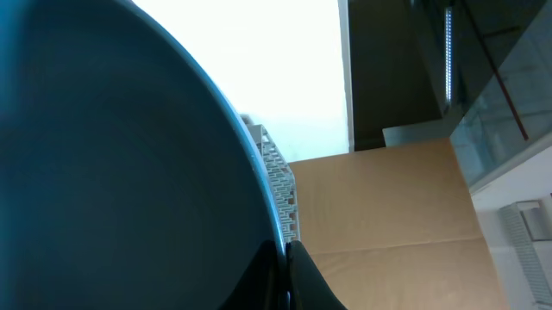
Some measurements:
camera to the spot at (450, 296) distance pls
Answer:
1.012 m
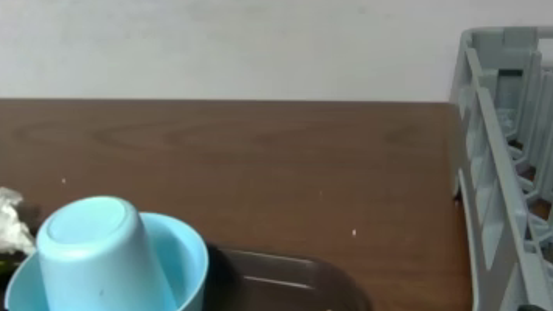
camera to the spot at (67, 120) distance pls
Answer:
0.622 m
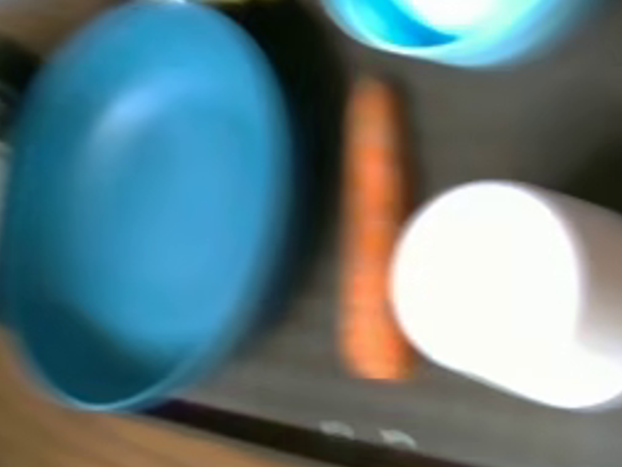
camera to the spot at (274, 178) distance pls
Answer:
0.337 m
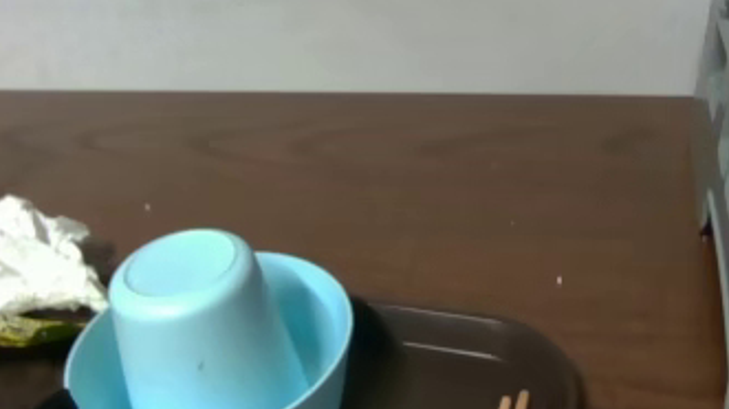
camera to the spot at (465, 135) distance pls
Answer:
0.557 m
